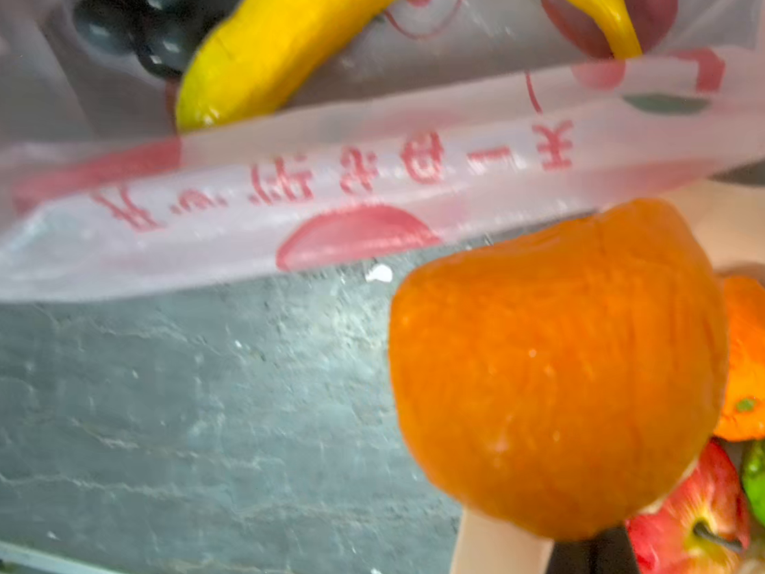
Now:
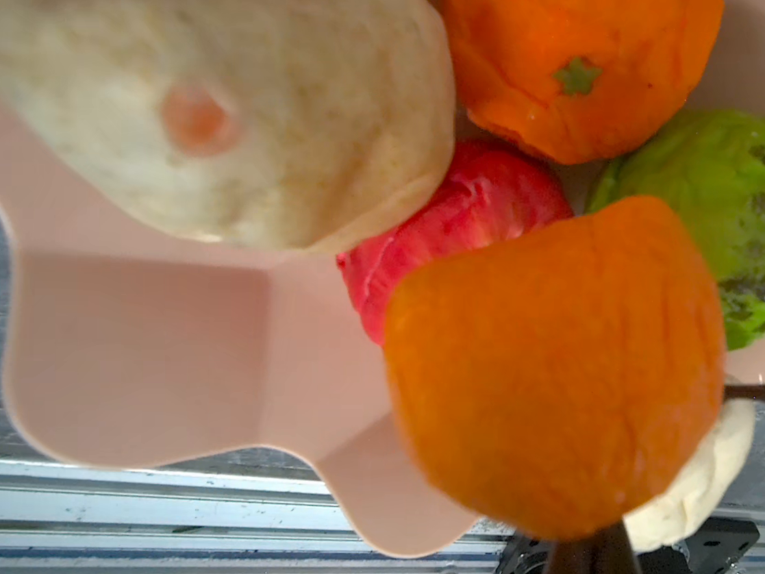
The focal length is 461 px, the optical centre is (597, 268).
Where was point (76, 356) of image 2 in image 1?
[476, 557]
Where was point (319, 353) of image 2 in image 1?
hidden
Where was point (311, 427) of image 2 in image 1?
out of view
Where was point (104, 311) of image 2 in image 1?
[488, 529]
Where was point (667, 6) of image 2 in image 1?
out of view
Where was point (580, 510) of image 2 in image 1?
moved
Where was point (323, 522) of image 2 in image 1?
out of view
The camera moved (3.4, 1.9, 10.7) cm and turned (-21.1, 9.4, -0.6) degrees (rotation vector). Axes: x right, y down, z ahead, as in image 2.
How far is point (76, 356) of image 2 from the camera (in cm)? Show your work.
Match in image 1: (476, 557)
Lens distortion: small, but non-square pixels can throw off triangulation
Depth ≈ 10.6 cm
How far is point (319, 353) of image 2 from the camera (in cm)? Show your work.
Match in image 1: hidden, so can't triangulate
Depth ≈ 15.0 cm
